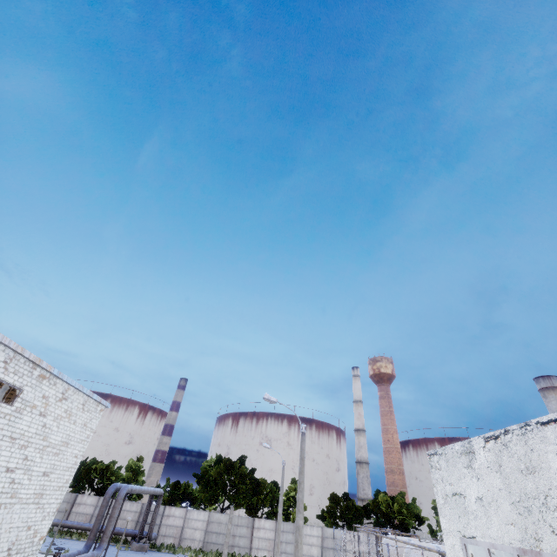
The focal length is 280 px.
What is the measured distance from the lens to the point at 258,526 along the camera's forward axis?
35.2 metres

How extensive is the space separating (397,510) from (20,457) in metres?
44.1

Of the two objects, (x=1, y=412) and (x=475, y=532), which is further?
(x=1, y=412)

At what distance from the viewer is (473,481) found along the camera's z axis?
31.8 feet

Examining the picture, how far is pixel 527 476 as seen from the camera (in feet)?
25.4

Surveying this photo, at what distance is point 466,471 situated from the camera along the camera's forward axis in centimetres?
1009

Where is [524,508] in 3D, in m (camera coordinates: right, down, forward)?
(6.82, 6.39, 7.73)

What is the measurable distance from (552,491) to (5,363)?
25187 mm

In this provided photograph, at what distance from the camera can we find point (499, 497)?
8.59 metres

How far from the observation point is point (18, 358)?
17.5 metres

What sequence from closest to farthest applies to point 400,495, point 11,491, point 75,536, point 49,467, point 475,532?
point 475,532, point 11,491, point 49,467, point 75,536, point 400,495

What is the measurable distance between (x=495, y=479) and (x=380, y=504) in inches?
1610

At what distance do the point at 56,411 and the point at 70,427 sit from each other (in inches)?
107

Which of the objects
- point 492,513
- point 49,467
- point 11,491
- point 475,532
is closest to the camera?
point 492,513

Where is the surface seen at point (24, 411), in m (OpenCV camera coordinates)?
(-16.71, 8.74, 18.34)

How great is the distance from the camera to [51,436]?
821 inches

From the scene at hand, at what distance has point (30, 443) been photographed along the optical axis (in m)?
19.0

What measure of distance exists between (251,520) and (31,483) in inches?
1055

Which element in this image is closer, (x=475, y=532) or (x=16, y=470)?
(x=475, y=532)

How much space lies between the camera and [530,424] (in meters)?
7.82

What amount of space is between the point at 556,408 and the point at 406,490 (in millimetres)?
48842

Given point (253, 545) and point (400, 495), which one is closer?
point (253, 545)

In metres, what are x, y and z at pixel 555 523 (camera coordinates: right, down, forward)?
(6.83, 6.04, 6.87)
